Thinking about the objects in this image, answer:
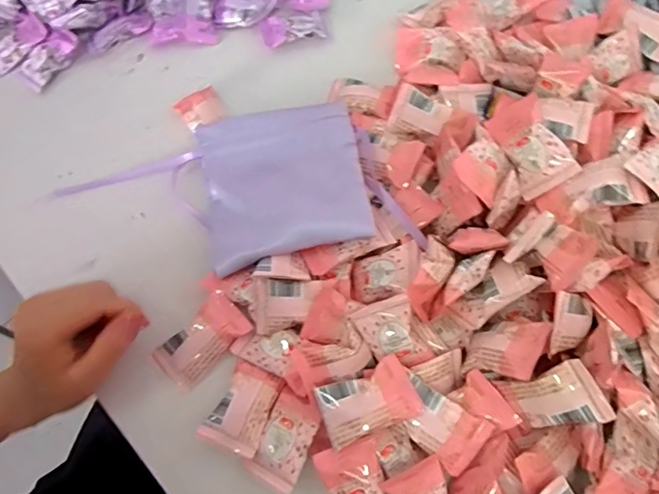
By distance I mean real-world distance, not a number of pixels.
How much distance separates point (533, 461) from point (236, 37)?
442 millimetres

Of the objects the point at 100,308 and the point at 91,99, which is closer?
the point at 100,308

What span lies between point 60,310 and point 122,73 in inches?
10.06

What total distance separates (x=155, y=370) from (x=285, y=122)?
0.748ft

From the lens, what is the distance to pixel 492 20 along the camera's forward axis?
455 millimetres

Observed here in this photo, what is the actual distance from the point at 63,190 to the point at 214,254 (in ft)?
0.516

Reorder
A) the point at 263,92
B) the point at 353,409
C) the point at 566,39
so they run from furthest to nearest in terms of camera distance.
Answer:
the point at 263,92
the point at 566,39
the point at 353,409

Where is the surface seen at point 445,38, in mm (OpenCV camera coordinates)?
(104, -186, 445)

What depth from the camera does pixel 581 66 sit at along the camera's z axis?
378 mm

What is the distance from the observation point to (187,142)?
1.442 ft

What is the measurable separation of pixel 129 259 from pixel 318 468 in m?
0.223

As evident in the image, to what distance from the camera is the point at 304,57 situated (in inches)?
19.19

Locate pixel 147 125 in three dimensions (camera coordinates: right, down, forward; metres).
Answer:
(-0.168, -0.112, 0.457)

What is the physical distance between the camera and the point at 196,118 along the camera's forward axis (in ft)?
1.463

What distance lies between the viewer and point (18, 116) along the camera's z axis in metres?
0.465

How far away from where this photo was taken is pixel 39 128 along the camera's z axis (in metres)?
0.461

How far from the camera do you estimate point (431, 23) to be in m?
0.466

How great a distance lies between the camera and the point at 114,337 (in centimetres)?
33.4

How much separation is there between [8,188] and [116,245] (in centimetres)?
12.1

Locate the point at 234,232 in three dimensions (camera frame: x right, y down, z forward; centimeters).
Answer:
(-7.5, -1.2, 39.5)

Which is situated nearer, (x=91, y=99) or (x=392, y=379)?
(x=392, y=379)

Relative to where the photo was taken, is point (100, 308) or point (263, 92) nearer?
point (100, 308)

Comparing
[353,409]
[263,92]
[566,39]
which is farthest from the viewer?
[263,92]
